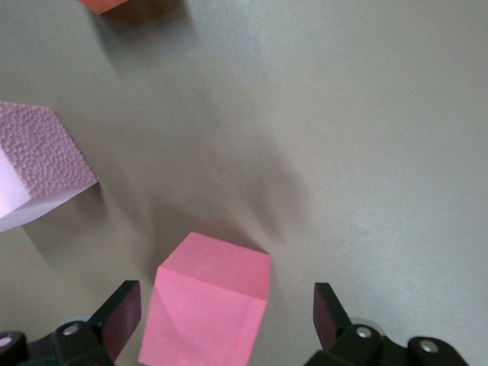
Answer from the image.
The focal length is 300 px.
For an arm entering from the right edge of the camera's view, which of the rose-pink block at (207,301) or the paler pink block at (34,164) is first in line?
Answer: The rose-pink block
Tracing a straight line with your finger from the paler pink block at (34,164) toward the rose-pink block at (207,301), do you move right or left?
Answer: Right
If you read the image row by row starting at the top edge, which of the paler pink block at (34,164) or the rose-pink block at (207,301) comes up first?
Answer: The paler pink block
